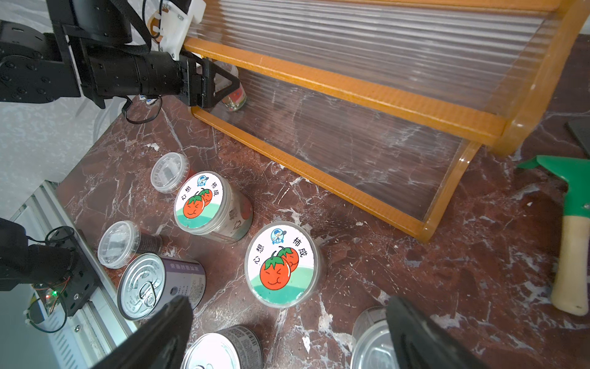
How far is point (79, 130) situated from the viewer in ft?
1.944

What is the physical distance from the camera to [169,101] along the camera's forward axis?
1.793 feet

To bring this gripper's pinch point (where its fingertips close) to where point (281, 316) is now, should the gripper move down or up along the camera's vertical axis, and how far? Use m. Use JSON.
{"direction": "down", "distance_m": 0.115}

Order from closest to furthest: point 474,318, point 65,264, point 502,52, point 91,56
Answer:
point 502,52 → point 474,318 → point 91,56 → point 65,264

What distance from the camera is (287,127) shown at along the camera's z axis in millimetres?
398

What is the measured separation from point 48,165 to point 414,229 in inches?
34.75

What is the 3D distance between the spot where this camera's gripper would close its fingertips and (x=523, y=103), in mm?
177

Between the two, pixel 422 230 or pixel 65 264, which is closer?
pixel 422 230

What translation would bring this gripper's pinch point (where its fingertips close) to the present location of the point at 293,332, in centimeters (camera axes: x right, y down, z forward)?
(0.6, 12.8, 17.5)

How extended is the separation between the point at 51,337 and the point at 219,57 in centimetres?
54.3

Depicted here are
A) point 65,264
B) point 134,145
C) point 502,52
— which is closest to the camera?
point 502,52

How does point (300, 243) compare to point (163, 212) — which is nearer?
point (300, 243)

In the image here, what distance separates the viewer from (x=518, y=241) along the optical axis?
0.240 meters

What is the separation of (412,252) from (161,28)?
1.496 ft

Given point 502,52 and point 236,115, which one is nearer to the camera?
point 502,52

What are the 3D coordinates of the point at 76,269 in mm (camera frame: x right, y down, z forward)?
(-414, 153, 404)

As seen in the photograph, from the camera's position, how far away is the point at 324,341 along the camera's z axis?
25.7cm

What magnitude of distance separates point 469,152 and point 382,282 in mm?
176

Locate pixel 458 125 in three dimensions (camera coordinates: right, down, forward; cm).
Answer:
(12.3, -4.0, 14.9)

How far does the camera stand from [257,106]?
0.442 meters

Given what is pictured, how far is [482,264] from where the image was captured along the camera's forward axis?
24.1 centimetres

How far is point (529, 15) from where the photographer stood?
169mm

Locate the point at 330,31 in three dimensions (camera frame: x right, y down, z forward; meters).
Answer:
(0.048, -0.164, 0.235)

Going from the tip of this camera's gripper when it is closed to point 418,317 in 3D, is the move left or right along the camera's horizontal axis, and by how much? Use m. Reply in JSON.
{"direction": "right", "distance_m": 0.047}

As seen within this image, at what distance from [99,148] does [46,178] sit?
0.599 feet

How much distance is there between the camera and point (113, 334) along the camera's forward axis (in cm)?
34.2

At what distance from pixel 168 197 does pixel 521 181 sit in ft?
1.839
